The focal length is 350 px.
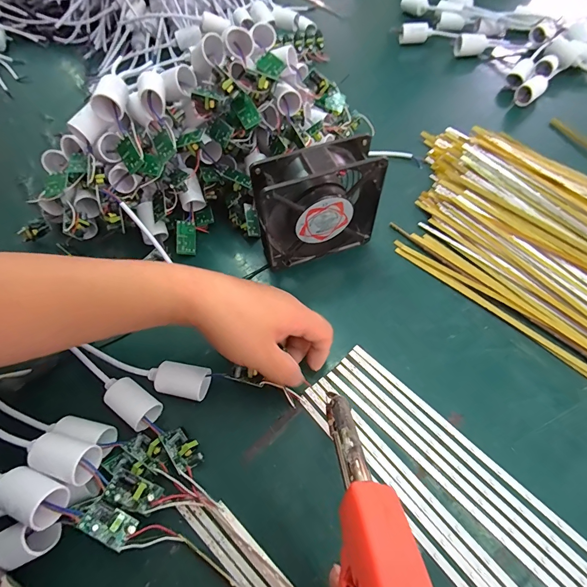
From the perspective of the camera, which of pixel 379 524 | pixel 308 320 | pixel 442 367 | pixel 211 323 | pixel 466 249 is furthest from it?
pixel 466 249

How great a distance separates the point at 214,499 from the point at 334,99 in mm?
497

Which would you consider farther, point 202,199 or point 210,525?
point 202,199

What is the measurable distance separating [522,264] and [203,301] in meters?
0.331

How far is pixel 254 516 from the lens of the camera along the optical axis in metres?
0.276

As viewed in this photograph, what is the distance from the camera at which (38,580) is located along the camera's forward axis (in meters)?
0.252

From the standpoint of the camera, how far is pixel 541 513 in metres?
0.271

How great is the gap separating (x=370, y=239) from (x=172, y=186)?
0.232 metres

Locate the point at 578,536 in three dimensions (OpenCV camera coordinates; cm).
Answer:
(21.4, 18.2, 26.4)

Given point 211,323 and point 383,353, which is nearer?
point 211,323

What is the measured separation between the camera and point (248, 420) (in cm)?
31.5

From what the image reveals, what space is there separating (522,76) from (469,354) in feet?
1.598

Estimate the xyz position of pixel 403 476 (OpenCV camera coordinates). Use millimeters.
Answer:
(90, 150, 289)

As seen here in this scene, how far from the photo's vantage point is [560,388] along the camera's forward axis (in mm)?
319

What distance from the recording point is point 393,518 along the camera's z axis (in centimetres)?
17.1

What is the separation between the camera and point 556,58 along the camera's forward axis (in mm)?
543

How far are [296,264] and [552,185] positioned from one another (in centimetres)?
29.3

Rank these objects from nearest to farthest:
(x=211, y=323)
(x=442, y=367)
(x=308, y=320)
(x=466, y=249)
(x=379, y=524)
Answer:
(x=379, y=524) → (x=211, y=323) → (x=308, y=320) → (x=442, y=367) → (x=466, y=249)

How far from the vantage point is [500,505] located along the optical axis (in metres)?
0.273

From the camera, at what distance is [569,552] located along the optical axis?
0.257 m

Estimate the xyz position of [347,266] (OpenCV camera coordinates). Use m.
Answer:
(0.061, -0.031, 0.398)

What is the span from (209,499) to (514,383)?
28.5 centimetres

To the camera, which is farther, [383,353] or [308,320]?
[383,353]
